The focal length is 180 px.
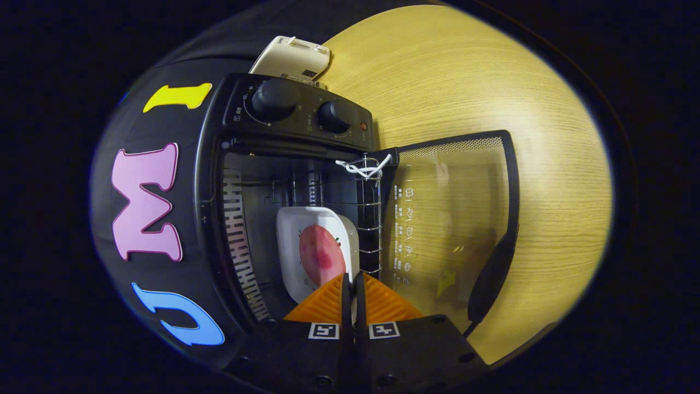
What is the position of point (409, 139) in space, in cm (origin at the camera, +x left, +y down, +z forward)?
(-6.3, -8.1, 18.7)

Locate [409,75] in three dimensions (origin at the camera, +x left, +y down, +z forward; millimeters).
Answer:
(-79, -204, 180)

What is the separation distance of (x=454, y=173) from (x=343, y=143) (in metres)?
0.11

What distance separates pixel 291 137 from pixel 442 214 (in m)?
0.16

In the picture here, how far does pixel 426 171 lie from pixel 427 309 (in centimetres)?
18.2

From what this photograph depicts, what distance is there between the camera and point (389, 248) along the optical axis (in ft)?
0.65

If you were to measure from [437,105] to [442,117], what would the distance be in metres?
0.02

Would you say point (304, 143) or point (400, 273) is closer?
point (304, 143)

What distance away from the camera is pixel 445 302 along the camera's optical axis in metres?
0.14

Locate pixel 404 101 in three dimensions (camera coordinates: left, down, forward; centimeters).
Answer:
(-6.5, -14.8, 19.0)

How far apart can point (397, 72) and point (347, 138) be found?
17.6 cm

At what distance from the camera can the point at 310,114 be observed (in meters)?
0.13

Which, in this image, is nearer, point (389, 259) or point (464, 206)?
point (464, 206)

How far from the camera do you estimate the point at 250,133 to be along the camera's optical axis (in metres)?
0.10

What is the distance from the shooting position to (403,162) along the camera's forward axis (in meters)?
0.19

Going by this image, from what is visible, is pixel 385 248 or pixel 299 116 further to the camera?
pixel 385 248

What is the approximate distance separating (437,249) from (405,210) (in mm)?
60

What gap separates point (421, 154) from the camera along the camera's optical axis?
6.83 inches

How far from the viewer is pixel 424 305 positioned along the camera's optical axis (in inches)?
6.15

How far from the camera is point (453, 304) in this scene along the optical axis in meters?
0.13

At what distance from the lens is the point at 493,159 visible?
12.0 centimetres
